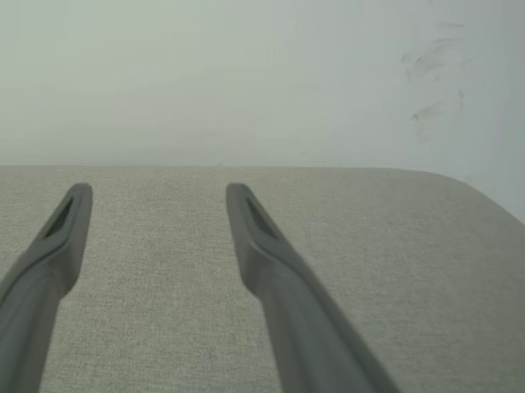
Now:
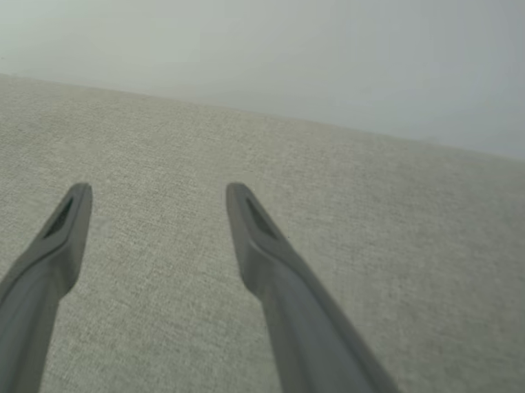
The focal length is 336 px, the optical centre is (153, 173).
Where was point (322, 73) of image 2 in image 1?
[143, 133]
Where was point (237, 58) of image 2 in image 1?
[87, 130]
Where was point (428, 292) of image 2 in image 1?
[163, 233]
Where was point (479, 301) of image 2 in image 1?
[185, 232]
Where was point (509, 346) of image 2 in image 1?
[193, 246]
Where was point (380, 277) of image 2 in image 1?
[142, 232]
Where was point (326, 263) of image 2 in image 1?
[116, 233]
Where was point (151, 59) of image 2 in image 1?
[24, 139]
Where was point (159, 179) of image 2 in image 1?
[27, 213]
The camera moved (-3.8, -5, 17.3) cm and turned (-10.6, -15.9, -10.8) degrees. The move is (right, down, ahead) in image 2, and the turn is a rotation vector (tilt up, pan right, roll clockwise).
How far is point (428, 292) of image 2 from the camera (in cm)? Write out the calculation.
Same point in image 1: (163, 233)
Lens distortion: too large to triangulate
Depth by eye ≈ 15.9 cm
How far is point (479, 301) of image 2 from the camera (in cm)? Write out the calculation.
Same point in image 1: (185, 232)
Lens distortion: too large to triangulate
Depth by eye ≈ 15.2 cm
